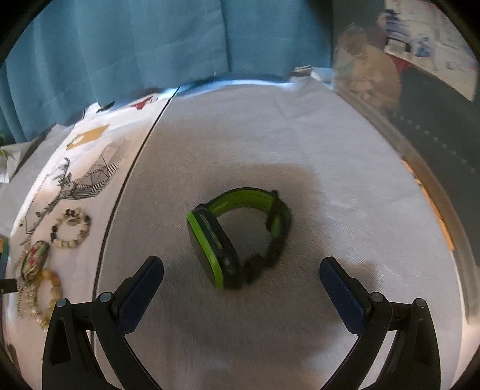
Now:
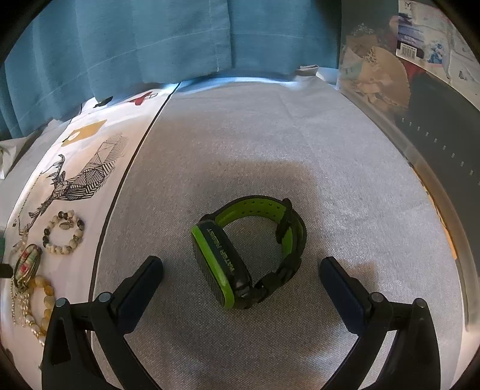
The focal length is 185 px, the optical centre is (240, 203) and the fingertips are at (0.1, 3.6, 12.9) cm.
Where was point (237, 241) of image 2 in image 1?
[230, 229]
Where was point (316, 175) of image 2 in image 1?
[305, 170]
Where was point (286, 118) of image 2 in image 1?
[280, 118]
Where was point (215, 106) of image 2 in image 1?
[212, 109]
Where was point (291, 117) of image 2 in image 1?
[284, 117]
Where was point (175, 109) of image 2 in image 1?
[174, 113]
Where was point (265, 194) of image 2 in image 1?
[255, 187]
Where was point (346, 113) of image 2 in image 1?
[339, 111]
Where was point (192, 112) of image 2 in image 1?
[190, 115]
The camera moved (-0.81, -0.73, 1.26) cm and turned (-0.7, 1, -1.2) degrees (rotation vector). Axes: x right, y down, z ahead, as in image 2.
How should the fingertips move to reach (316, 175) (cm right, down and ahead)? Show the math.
Same point in image 1: (305, 170)
Lens distortion: small
Corrected for the turn = (305, 170) rotated by (0.7, -1, 1.2) degrees = (302, 169)
Disparity in x = 302 - 316 = -14 px
Pixels from centre = 302 - 240 = 62 px
Depth = (focal length * move right - pixels from centre * move ahead) / disparity = (185 * (-0.81) - 62 * 1.26) / (-14) = (-149.85 - 78.12) / (-14) = -227.97 / (-14) = 16.3 cm
Right of the camera ≈ 7.1 cm
Down from the camera ≈ -2.6 cm
From the fingertips = (right, down, depth) - fingertips = (7.1, -2.6, 16.3) - (0.1, 3.6, 12.9) = (7.0, -6.2, 3.4) cm
If I closed now, would that point be between the fingertips? no
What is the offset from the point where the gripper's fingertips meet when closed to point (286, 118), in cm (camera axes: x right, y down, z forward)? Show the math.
Same point in image 1: (280, 118)
Lens distortion: too large to triangulate
Estimated depth ≈ 22.0 cm
Right of the camera ≈ 6.1 cm
Down from the camera ≈ -11.2 cm
From the fingertips = (right, down, depth) - fingertips = (6.1, -11.2, 22.0) - (0.1, 3.6, 12.9) = (6.0, -14.8, 9.1) cm
If I closed now, would that point be between the fingertips? no
